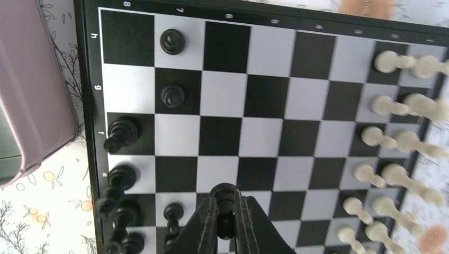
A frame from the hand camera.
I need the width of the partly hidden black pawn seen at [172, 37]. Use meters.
0.016 meters
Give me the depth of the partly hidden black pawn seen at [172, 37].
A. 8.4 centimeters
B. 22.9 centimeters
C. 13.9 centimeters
C
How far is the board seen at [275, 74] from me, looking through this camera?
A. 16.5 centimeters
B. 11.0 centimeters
A
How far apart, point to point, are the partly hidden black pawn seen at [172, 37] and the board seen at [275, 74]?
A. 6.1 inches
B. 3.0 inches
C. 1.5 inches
B
